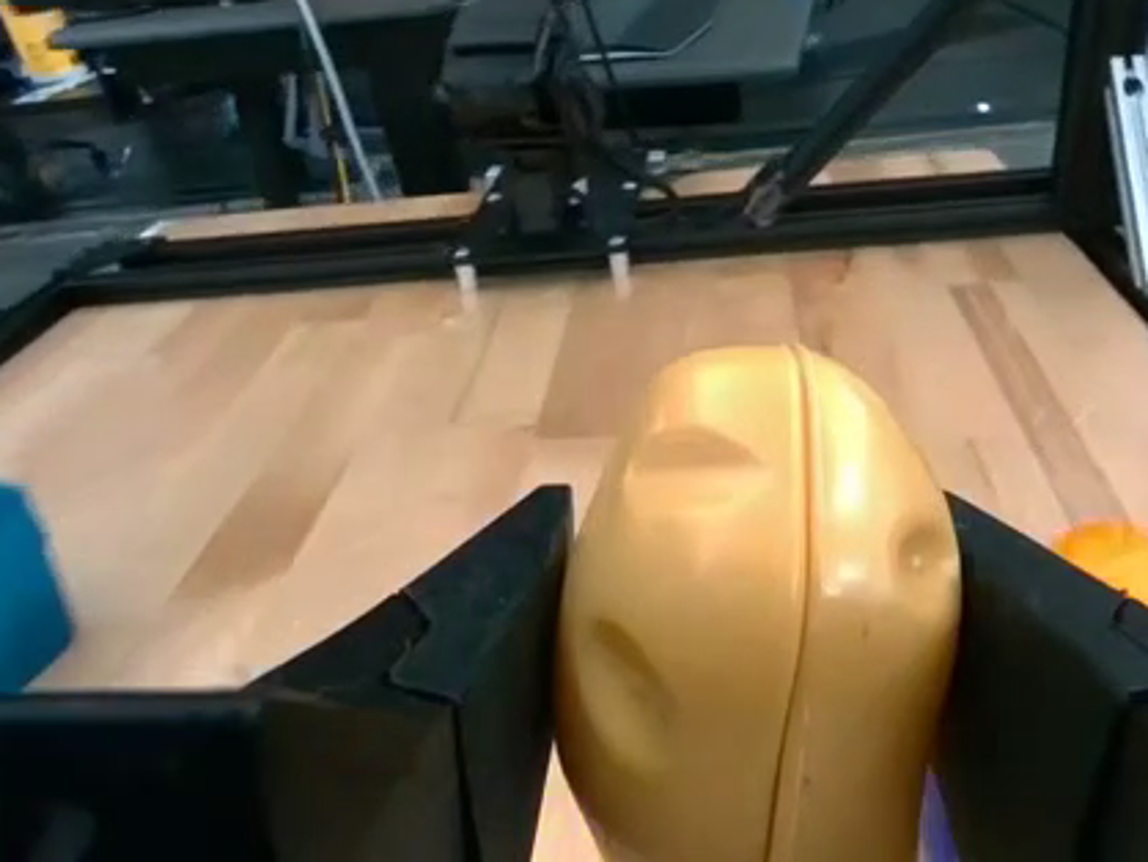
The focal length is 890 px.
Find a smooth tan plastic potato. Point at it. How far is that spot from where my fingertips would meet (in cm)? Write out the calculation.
Where the fingertips would meet: at (736, 532), depth ≈ 11.0 cm
Smooth tan plastic potato: at (764, 583), depth ≈ 7.1 cm
Forward = object depth − fingertip depth = 7.1 − 11.0 = -3.9 cm
Right of the fingertips ≈ -0.1 cm
Down from the fingertips ≈ -0.3 cm
Total distance = √(forward² + right² + down²) = √((-3.9)² + (-0.1)² + (-0.3)²) = 3.9 cm
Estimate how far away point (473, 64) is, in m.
0.554
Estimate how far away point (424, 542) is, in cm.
39.2
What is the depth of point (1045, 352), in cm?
47.1
